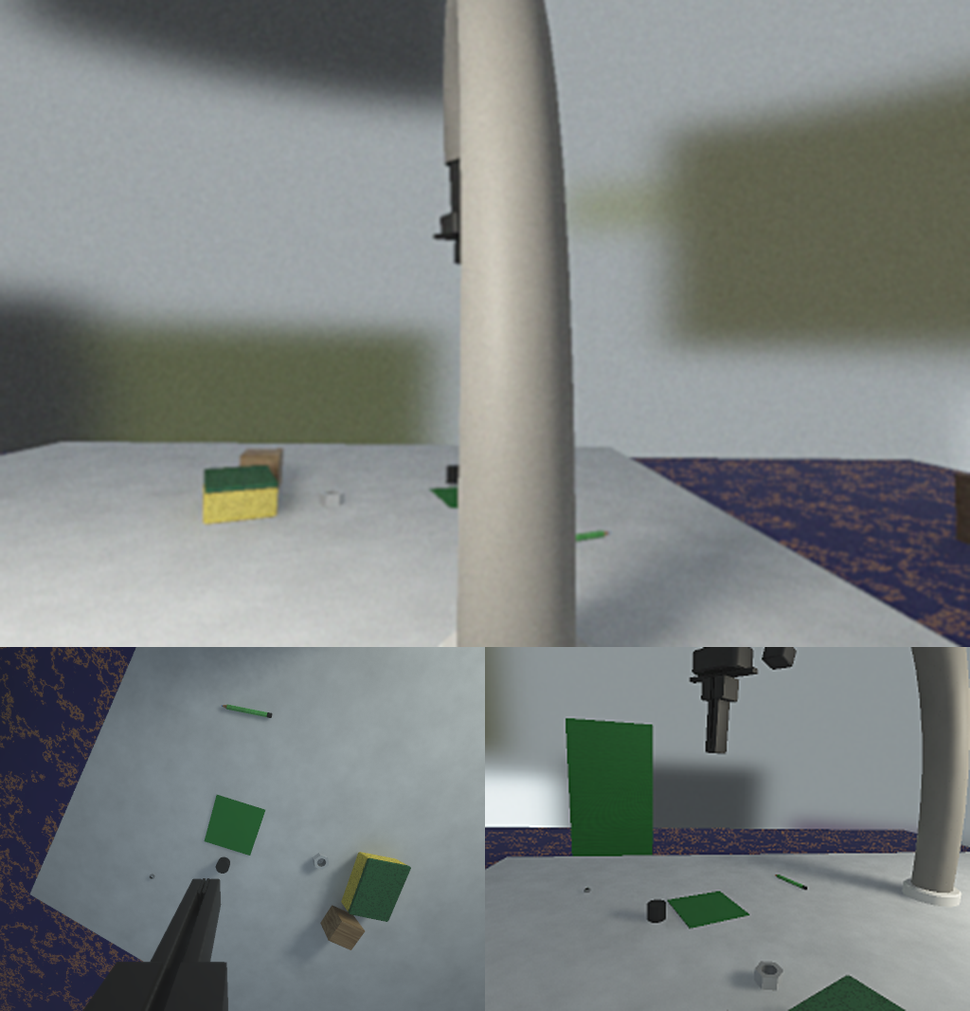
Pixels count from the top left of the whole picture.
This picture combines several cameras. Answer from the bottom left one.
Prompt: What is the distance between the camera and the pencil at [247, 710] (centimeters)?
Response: 31.9 cm.

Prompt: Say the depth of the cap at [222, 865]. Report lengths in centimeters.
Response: 36.8 cm.

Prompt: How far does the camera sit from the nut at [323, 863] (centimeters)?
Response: 37.2 cm.

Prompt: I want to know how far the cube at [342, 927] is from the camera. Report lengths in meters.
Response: 0.353 m.

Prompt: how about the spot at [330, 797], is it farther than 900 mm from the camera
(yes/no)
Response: No.

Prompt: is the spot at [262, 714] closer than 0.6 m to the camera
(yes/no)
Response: Yes.

